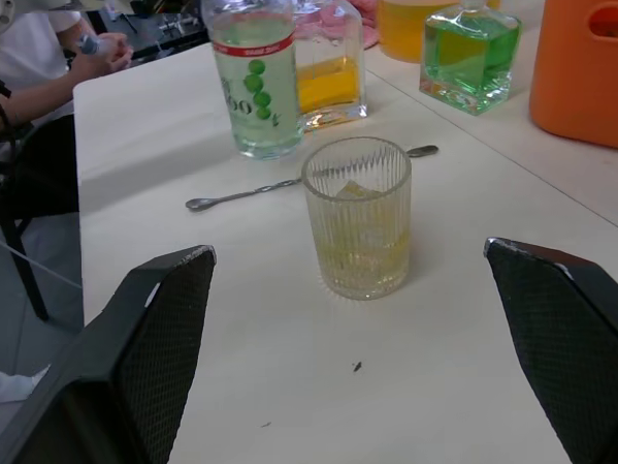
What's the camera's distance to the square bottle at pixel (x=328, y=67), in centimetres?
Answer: 42.3
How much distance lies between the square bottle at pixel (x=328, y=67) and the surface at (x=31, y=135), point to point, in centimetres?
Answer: 89.1
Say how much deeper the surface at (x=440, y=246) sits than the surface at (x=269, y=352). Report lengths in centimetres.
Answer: 4.5
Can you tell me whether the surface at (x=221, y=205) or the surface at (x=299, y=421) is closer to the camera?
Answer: surface at (x=299, y=421)
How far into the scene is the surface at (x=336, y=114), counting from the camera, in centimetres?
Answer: 45.7
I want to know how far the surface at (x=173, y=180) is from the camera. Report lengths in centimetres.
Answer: 42.8
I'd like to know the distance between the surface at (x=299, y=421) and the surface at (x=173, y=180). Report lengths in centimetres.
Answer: 28.7
